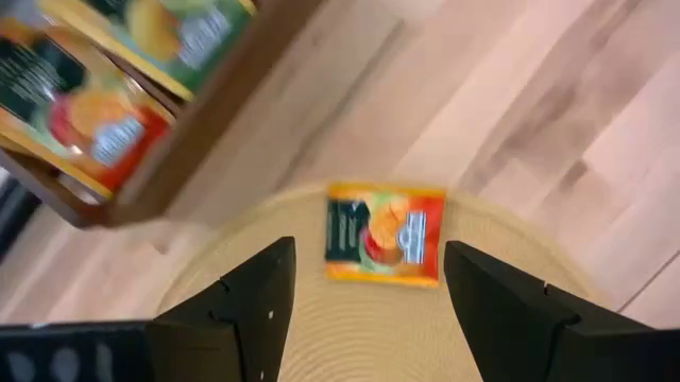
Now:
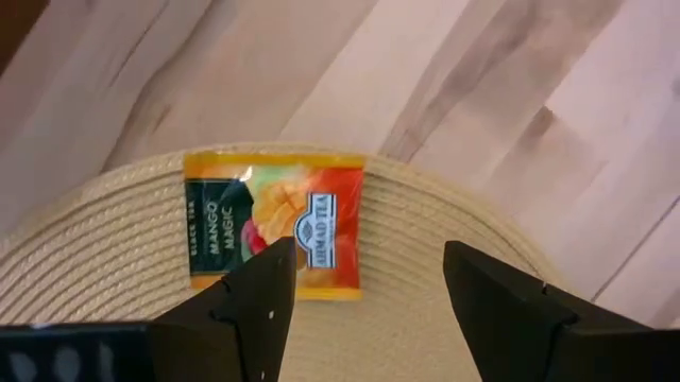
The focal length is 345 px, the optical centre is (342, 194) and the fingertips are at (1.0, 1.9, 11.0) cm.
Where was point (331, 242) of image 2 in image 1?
[421, 246]
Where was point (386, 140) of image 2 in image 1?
[461, 179]
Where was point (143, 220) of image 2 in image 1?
[299, 224]
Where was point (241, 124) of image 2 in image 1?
[367, 163]
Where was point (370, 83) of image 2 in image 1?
[452, 140]
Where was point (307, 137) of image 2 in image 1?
[410, 174]
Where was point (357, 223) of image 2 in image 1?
[439, 234]
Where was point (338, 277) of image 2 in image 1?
[423, 271]
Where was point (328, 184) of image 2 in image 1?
[421, 206]
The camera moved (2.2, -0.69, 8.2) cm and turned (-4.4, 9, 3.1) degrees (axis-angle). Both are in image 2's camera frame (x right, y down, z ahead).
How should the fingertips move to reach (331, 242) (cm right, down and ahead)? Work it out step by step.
Same point in image 1: (421, 246)
Lens distortion: small
Without the rotation = (421, 246) rotated by (4.4, -9, -3.1) degrees = (367, 215)
Disparity in x = 367 - 331 = 36 px
Pixels from centre = 367 - 342 = 25 px
Depth = (focal length * move right - pixels from centre * move ahead) / disparity = (345 * 2.2 - 25 * 8.2) / 36 = (759 - 205) / 36 = 554 / 36 = 15.4 cm
Right of the camera = (x - centre x) * depth / focal length = (331 - 342) * 15.4 / 345 = -0.5 cm
Down from the camera = (y - centre y) * depth / focal length = (242 - 194) * 15.4 / 345 = 2.1 cm
Offset = (right, down, depth) - fingertips = (-0.5, 2.1, 15.4) - (1.0, 1.9, 11.0) = (-1.5, 0.2, 4.4) cm
Between the fingers? no
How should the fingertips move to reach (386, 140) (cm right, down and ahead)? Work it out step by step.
Same point in image 1: (461, 179)
Lens distortion: small
Without the rotation = (461, 179) rotated by (4.4, -9, -3.1) degrees = (402, 149)
Disparity in x = 402 - 386 = 16 px
Pixels from centre = 402 - 342 = 60 px
Depth = (focal length * move right - pixels from centre * move ahead) / disparity = (345 * 2.2 - 60 * 8.2) / 16 = (759 - 492) / 16 = 267 / 16 = 16.7 cm
Right of the camera = (x - centre x) * depth / focal length = (386 - 342) * 16.7 / 345 = 2.1 cm
Down from the camera = (y - centre y) * depth / focal length = (140 - 194) * 16.7 / 345 = -2.6 cm
Offset = (right, down, depth) - fingertips = (2.1, -2.6, 16.7) - (1.0, 1.9, 11.0) = (1.1, -4.5, 5.7) cm
Between the fingers? no
